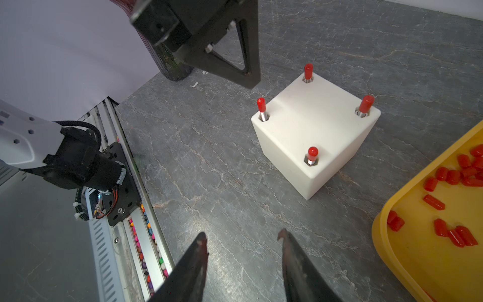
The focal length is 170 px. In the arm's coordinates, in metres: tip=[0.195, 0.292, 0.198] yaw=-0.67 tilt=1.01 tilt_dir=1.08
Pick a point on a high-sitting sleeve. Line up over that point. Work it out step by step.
High-sitting sleeve: pixel (260, 104)
Where the gripper would land: (276, 248)
Error right in the image ≈ 0.007 m, after correcting for the viewing angle (in raw pixels, the point is left of the landing spot)
Error up in the image ≈ 0.138 m
Image right, in the arm's axes = (cos(yaw), sin(yaw)) = (cos(-0.67), sin(-0.67)) = (0.784, -0.621)
Image up, in the arm's axes = (-sin(yaw), cos(yaw)) = (0.621, 0.784)
Move = error right × image right + error up × image up = 0.007 × (0.784, -0.621) + 0.138 × (0.621, 0.784) = (0.091, 0.104) m
Target = tip + move = (0.195, 0.292) + (0.091, 0.104) = (0.286, 0.396) m
Distance to move = √(0.091² + 0.104²) = 0.138 m
Lined up to begin with (within 0.02 m)? 0.138 ≥ 0.02, so no
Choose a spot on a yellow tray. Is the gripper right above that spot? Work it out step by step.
Yellow tray: pixel (387, 209)
Where the gripper would land: (276, 248)
Error right in the image ≈ 0.127 m
Error up in the image ≈ 0.034 m
Image right, in the arm's axes = (cos(yaw), sin(yaw)) = (cos(-0.67), sin(-0.67)) = (0.784, -0.621)
Image up, in the arm's axes = (-sin(yaw), cos(yaw)) = (0.621, 0.784)
Move = error right × image right + error up × image up = 0.127 × (0.784, -0.621) + 0.034 × (0.621, 0.784) = (0.121, -0.052) m
Target = tip + move = (0.195, 0.292) + (0.121, -0.052) = (0.316, 0.240) m
Distance to move = √(0.121² + (-0.052)²) = 0.132 m
Lined up (within 0.02 m)? 0.132 ≥ 0.02, so no
